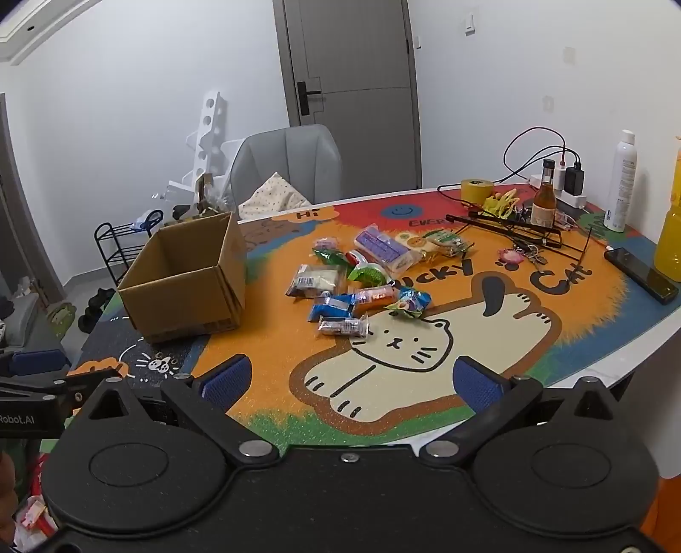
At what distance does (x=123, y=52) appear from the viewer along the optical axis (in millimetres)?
1361

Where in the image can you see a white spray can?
[622,181]

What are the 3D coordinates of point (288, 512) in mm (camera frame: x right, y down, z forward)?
(-10, 37, 40)

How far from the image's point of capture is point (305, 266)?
0.476 metres

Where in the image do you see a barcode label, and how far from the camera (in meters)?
[310,280], 0.447 meters

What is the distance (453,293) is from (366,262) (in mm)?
146

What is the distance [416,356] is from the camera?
0.344 meters

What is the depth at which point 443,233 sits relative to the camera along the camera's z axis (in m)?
0.537

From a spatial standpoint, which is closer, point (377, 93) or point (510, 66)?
point (510, 66)

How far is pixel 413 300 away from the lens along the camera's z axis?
0.388 m

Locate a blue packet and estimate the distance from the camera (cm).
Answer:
[334,306], 39.8 cm

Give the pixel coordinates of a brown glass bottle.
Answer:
[545, 200]

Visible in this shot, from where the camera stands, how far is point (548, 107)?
781 millimetres

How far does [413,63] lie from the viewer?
5.883ft

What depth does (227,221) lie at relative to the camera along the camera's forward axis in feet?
1.746

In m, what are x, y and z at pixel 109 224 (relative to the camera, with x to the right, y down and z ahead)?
(-1.932, -0.451, 2.000)

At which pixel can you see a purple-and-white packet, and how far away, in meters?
[383, 249], 0.505 meters

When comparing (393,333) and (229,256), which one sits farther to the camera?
(229,256)

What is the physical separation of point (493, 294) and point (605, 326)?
0.583 ft

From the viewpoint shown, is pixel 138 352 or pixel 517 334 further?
pixel 138 352

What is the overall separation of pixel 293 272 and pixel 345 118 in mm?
1807

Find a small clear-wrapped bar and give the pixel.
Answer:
[344, 326]

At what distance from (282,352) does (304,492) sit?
1.116 feet
